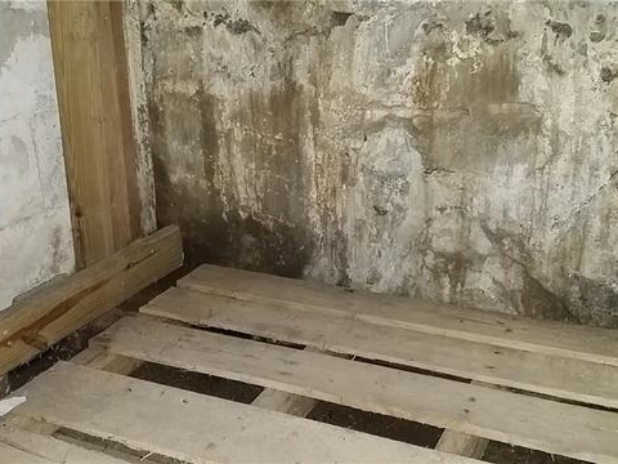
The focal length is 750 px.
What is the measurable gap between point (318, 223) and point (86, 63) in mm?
789

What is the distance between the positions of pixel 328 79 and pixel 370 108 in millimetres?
140

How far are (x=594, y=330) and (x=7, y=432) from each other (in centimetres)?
143

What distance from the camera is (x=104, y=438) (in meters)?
1.58

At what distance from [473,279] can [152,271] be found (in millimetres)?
959

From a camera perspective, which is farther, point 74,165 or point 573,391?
point 74,165

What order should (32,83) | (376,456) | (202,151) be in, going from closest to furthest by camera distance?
(376,456)
(32,83)
(202,151)

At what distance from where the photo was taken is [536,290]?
2.02 m

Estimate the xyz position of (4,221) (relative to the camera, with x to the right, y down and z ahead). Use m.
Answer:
(-0.77, -0.03, 1.88)

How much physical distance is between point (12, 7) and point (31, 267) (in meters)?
0.66

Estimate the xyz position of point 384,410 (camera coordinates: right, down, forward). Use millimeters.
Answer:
(162, 385, 1628)

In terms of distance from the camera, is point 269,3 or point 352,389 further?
point 269,3

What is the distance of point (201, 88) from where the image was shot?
221 centimetres

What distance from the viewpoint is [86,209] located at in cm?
213

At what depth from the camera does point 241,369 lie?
1799 millimetres

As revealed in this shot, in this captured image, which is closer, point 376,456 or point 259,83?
point 376,456

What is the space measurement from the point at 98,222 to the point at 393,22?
1.00m

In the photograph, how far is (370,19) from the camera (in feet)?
6.42

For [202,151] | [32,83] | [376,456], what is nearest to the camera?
[376,456]

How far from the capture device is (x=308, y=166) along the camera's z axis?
2159 mm

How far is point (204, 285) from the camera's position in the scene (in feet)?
7.25

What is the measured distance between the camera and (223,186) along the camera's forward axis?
2288 mm

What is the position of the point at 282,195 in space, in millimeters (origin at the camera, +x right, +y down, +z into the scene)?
(-78, -108, 2220)
